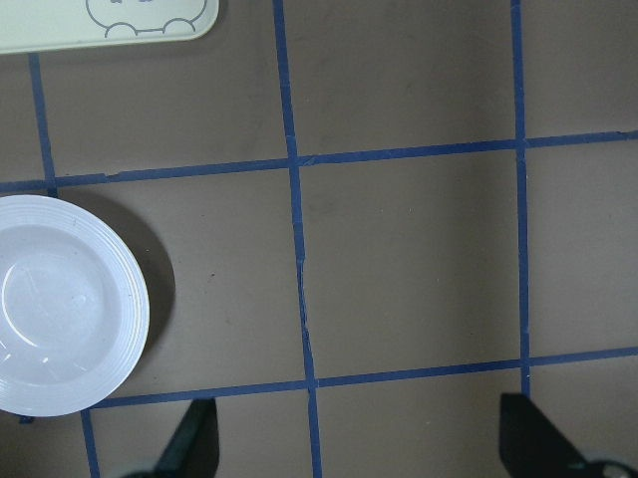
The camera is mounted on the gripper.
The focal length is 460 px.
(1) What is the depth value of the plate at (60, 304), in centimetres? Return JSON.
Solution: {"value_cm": 47.7}
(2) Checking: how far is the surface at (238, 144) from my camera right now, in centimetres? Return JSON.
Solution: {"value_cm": 47.2}
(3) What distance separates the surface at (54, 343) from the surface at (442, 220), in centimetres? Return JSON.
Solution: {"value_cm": 42.4}
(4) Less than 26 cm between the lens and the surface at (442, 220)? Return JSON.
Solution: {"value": false}
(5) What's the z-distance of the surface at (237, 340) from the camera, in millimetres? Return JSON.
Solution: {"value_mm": 496}
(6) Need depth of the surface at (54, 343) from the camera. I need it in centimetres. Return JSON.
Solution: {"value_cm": 47.9}
